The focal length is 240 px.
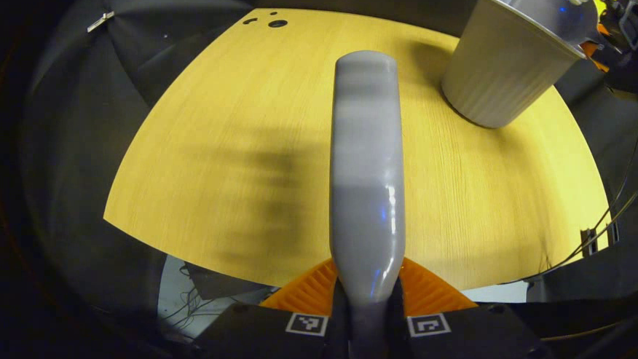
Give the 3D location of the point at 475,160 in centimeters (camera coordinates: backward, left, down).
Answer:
(-33.1, -26.4, -3.1)

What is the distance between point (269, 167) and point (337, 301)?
255 millimetres

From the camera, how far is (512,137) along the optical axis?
0.355 metres

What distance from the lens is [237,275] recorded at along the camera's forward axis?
0.260m

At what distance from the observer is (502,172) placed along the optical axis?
0.321 metres

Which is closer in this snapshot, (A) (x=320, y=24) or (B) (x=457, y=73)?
(B) (x=457, y=73)

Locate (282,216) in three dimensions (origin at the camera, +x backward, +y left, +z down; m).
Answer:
(-0.295, 0.047, 0.054)

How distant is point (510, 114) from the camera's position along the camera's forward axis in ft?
0.988

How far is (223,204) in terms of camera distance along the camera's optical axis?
0.985 ft

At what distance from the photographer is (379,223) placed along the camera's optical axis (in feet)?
0.355

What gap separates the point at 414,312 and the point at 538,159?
0.508 metres

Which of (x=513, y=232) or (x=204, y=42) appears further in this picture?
(x=204, y=42)

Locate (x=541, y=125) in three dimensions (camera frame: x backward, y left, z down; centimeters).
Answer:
(-37.7, -56.2, -14.0)

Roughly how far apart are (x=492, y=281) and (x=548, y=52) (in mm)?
396

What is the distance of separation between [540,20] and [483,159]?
1.226 feet

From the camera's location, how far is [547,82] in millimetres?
199

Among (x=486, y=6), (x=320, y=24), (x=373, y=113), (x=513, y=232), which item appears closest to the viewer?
(x=373, y=113)

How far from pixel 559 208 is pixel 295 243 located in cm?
51.0

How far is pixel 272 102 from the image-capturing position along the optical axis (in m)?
0.380

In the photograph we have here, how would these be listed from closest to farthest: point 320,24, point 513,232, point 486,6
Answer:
point 486,6, point 513,232, point 320,24

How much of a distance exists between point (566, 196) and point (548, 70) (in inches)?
13.43

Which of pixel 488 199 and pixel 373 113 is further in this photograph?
pixel 488 199

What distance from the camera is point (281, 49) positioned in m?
0.455
